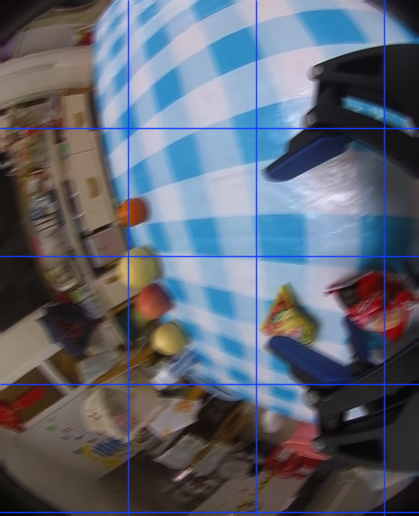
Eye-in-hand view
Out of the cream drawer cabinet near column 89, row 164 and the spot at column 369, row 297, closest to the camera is the spot at column 369, row 297.
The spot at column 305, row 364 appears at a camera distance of 0.074 m.
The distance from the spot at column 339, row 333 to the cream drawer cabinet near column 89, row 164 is 1.464 m.
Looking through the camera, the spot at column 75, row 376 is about 1.189 m away.
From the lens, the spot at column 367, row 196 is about 0.127 m away.
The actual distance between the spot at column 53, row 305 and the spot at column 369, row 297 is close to 1.616 m.
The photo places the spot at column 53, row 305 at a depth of 1.049 m.
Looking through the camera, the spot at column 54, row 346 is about 1.089 m away.
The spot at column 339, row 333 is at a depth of 0.197 m.
